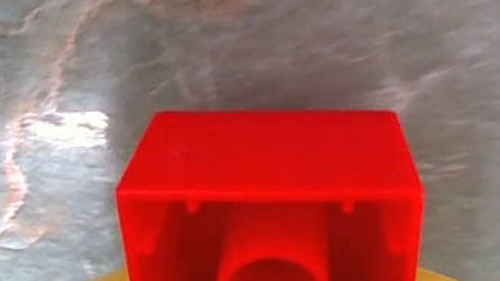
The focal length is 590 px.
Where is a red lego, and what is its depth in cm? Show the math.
Pixel: (271, 224)
Edge pixels: (130, 277), (414, 277)
Span in the image = 414 - 130 = 284 px
True span ≈ 3.1 cm
Distance from the camera = focal length * true span / span in the image = 590 * 3.1 / 284 = 6.4 cm
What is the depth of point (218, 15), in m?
0.084
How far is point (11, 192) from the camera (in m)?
0.094
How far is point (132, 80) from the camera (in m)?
0.087
